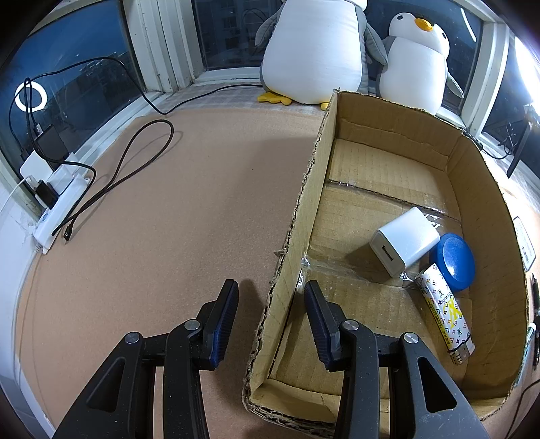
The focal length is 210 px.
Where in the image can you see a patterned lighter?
[445,317]

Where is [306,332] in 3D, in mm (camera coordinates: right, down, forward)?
(22, 63, 117)

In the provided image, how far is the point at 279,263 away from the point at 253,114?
262 mm

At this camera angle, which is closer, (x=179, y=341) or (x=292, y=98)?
(x=179, y=341)

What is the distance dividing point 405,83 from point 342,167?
0.725 feet

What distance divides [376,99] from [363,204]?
4.78 inches

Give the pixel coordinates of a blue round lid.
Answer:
(454, 261)

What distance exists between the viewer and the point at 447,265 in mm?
113

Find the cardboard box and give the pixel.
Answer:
[303,209]

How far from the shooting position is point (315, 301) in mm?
99

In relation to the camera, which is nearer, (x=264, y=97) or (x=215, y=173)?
(x=215, y=173)

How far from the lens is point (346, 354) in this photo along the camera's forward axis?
0.065 meters

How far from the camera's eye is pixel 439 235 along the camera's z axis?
0.471 feet

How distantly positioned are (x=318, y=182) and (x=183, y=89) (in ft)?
1.521

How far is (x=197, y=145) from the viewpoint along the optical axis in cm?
23.6

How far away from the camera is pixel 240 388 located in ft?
0.338

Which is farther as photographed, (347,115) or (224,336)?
(347,115)

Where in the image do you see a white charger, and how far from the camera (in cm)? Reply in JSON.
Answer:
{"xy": [403, 241], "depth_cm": 12.2}

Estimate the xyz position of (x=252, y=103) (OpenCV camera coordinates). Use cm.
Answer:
(-3.0, -21.1, 29.9)

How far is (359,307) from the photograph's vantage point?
0.122m

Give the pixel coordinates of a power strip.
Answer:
(57, 209)

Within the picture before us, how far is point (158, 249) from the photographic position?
160mm
